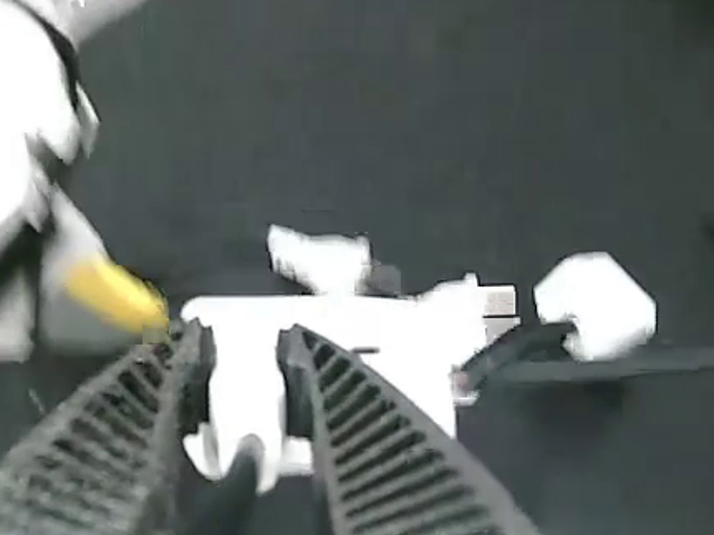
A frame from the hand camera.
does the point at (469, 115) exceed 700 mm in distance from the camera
no
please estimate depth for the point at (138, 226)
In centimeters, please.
30.3 cm from the camera.
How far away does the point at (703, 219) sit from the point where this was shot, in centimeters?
Depth: 33.6 cm.
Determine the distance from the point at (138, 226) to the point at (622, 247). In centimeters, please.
My estimate is 20.1 cm.
